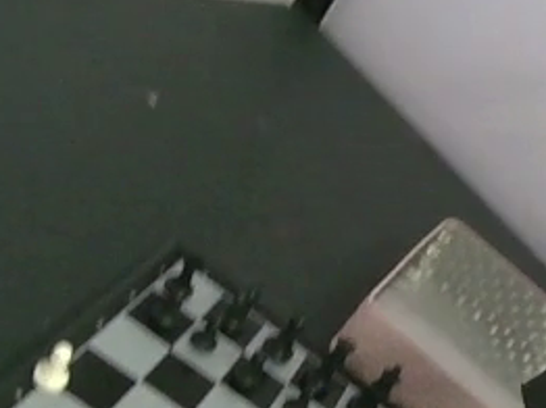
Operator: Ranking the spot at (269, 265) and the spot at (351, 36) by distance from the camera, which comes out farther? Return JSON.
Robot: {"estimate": "spot at (351, 36)"}
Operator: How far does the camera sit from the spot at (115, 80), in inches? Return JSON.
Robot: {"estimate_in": 26.0}
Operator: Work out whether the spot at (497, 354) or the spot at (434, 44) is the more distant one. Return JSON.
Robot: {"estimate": "spot at (434, 44)"}
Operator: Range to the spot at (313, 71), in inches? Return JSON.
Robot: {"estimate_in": 33.1}
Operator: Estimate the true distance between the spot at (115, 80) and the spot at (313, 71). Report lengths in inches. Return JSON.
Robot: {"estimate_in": 9.6}
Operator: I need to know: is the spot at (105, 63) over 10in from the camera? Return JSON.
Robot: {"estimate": true}
